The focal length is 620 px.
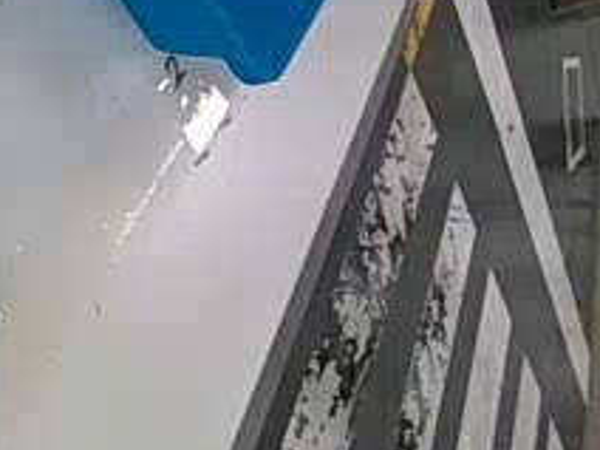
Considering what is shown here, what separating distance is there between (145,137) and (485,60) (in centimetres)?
377.9

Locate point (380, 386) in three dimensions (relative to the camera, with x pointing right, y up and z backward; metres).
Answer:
(0.291, -0.601, -2.407)

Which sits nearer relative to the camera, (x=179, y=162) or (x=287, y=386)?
(x=179, y=162)

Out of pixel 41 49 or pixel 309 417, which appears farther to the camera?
pixel 309 417

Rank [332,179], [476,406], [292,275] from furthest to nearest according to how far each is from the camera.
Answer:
[476,406] → [332,179] → [292,275]

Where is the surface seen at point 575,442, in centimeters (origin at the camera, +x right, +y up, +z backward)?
(229.6, -182.9, -565.2)

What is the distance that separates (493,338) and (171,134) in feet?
11.774

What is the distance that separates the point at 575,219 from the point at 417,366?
13.332ft

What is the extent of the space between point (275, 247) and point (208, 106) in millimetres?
121

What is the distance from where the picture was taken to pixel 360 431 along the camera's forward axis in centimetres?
226.0

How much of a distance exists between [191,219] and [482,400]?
3387 mm

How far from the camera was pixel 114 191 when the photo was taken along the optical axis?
326mm

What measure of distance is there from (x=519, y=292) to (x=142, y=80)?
165.28 inches

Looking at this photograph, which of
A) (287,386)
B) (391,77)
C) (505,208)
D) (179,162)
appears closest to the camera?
(179,162)

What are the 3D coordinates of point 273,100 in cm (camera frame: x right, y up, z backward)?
(-2.1, 9.5, -46.2)

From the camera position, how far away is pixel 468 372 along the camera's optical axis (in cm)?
327.9

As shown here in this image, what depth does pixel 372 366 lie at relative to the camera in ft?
7.709

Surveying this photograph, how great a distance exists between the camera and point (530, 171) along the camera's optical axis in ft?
15.341

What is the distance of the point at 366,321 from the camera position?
2314mm

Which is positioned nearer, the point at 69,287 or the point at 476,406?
the point at 69,287

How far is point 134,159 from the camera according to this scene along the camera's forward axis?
1.112 ft

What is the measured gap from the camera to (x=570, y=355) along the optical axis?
567.6cm

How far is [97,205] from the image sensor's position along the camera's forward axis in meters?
0.315
